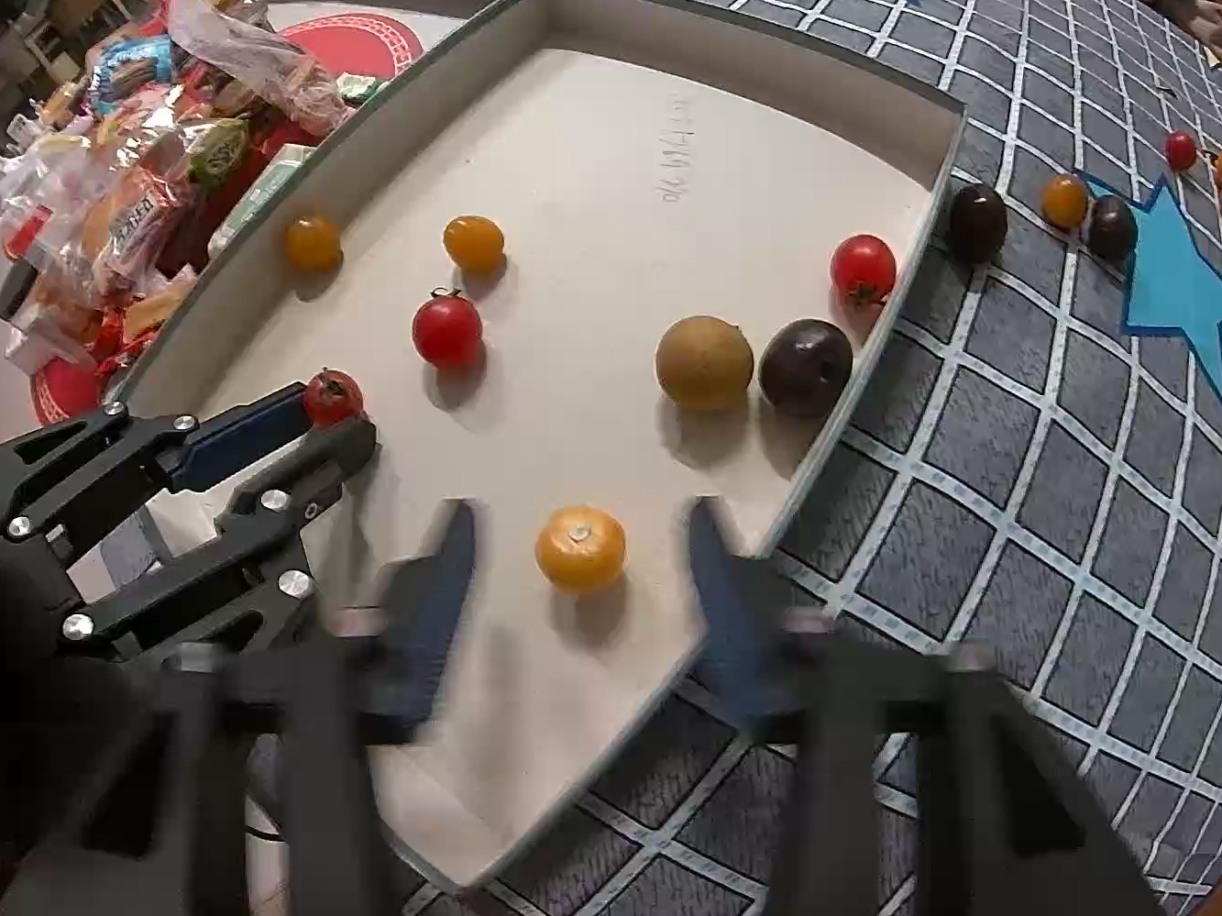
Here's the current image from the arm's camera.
Operator: To get to the tray at (666,159), which way along the depth axis does the small orange at (580,543) move, closer to the camera or farther from it?
Robot: Farther
Operator: Is the small orange at (580,543) wider than a width of 0.05 metres? Reply YES or NO.
Robot: NO
Operator: Camera-relative depth: does the tray at (666,159) move closer or farther to get to the dark round fruit at (809,357)?
Robot: Closer
Operator: Taking the dark round fruit at (809,357) as reference, does the small orange at (580,543) lie to the right or left of it in the picture?
Robot: Left
Operator: Vertically in the image, from the small orange at (580,543) to the tray at (666,159): up or down?
Robot: Up
Operator: The dark round fruit at (809,357) remains still. In the picture, must the tray at (666,159) travel down or up to get to it?
Robot: Down
